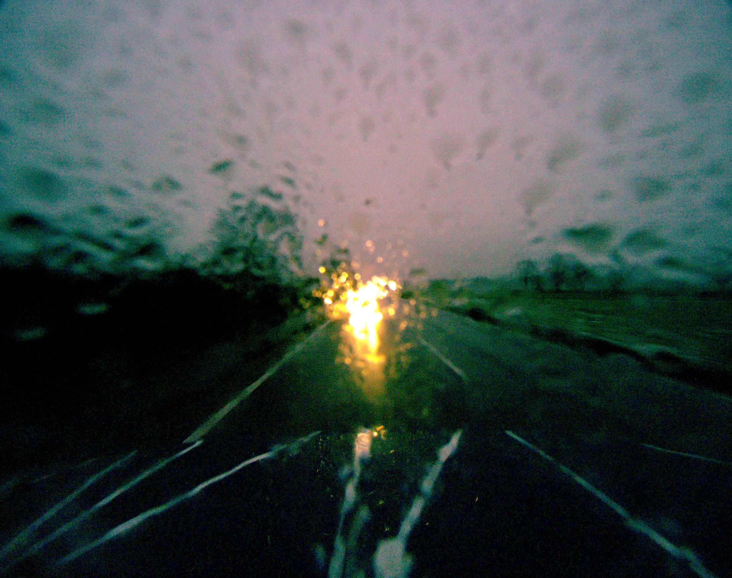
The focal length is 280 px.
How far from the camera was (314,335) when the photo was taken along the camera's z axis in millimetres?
10023

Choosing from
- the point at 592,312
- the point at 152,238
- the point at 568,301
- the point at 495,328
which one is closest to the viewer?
the point at 152,238

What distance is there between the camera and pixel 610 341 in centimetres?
1246

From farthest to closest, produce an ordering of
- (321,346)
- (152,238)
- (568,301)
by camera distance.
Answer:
1. (568,301)
2. (152,238)
3. (321,346)

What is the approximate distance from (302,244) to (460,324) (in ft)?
54.0

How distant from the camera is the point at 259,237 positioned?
74.6 feet

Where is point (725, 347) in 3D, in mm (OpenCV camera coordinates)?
(14700, 2400, 11392)

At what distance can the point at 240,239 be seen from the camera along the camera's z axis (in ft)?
71.9

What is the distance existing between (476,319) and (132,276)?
27200 millimetres

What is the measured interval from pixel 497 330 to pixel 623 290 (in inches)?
3682

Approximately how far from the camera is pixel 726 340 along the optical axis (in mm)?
12881

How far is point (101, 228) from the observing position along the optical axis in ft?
25.9

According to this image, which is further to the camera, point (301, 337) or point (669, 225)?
point (301, 337)

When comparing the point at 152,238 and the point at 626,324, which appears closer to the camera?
the point at 152,238

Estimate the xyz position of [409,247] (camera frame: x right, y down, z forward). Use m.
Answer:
(0.40, -0.38, 2.58)

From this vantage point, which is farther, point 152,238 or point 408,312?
point 408,312

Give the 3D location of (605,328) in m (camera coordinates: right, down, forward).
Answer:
(14.28, 2.34, 16.60)

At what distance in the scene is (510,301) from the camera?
4515 centimetres

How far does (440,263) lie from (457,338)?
7168 millimetres

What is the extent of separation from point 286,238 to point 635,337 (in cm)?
2379

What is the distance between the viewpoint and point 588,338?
1331cm

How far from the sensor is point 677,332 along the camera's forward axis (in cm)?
1518

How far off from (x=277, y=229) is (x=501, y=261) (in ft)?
77.7
